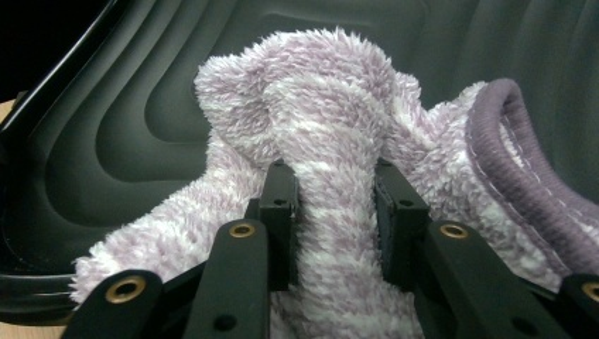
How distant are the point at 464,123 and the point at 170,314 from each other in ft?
0.37

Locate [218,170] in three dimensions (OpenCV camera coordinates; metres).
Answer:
(-0.032, 0.000, 0.122)

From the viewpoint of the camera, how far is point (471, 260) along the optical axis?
0.06 metres

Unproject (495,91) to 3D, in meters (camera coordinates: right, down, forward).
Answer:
(0.082, -0.033, 0.128)

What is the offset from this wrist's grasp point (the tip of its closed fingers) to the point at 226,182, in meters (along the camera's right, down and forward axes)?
(-0.037, -0.001, 0.008)

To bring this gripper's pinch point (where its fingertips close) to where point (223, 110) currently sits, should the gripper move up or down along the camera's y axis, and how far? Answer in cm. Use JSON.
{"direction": "up", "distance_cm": 2.7}

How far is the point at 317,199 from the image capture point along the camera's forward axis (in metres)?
0.09

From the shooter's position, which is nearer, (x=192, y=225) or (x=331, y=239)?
(x=331, y=239)

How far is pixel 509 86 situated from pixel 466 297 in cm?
11.5

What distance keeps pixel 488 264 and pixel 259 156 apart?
3.15 inches

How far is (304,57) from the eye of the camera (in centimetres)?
9.8

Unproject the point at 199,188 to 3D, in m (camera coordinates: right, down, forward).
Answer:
(-0.039, 0.008, 0.122)

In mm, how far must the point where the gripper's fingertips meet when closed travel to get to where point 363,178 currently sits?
22

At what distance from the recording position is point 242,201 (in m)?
0.12

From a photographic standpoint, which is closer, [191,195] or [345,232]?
[345,232]

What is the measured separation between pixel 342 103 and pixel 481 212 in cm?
5.7

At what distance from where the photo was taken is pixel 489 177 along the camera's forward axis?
102 millimetres

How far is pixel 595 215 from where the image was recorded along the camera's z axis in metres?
0.10

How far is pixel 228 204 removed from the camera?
0.12 m

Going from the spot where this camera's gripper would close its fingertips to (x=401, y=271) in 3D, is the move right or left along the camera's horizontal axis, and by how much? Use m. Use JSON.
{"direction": "right", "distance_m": 0.019}

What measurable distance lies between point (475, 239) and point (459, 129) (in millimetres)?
59

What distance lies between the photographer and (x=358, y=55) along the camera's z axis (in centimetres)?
9.7

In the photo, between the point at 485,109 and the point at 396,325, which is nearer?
the point at 396,325

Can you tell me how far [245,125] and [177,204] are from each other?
4.1cm

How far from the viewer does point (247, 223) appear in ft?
0.25
